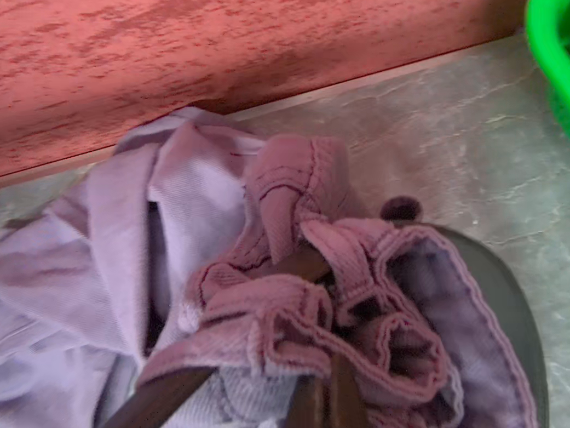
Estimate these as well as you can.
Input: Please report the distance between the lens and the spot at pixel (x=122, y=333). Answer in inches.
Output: around 12.3 inches
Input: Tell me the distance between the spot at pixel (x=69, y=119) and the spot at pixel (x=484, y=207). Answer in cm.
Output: around 39.0 centimetres
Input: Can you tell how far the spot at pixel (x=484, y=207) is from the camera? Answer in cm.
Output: around 28.4 centimetres
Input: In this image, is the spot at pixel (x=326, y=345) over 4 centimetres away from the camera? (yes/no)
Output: yes
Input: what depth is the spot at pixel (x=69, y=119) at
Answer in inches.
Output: around 14.8 inches
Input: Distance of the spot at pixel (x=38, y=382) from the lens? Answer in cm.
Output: around 35.2 centimetres
